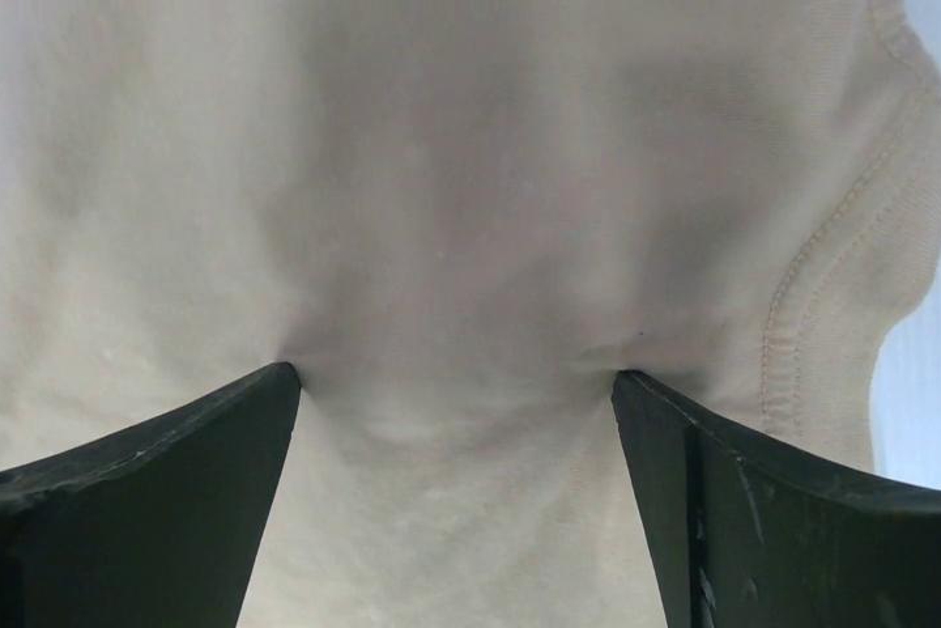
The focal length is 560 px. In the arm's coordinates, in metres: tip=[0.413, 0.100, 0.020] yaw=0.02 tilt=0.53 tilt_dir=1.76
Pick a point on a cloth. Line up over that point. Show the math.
Cloth: pixel (468, 202)
Spot straight below the gripper: (458, 378)
Gap right in the picture ≈ 0.004 m
Gap up in the picture ≈ 0.047 m
Picture right, in the arm's axes = (cos(yaw), sin(yaw)) = (cos(0.02), sin(0.02)) = (1.000, 0.020)
Picture up, in the arm's axes = (-sin(yaw), cos(yaw)) = (-0.020, 1.000)
Move = gap right × picture right + gap up × picture up = 0.004 × (1.000, 0.020) + 0.047 × (-0.020, 1.000) = (0.003, 0.047) m
Goal = tip + move = (0.413, 0.100) + (0.003, 0.047) = (0.416, 0.147) m
Length of the move = √(0.003² + 0.047²) = 0.047 m
Already lined up (within 0.02 m)? 0.047 ≥ 0.02, so no
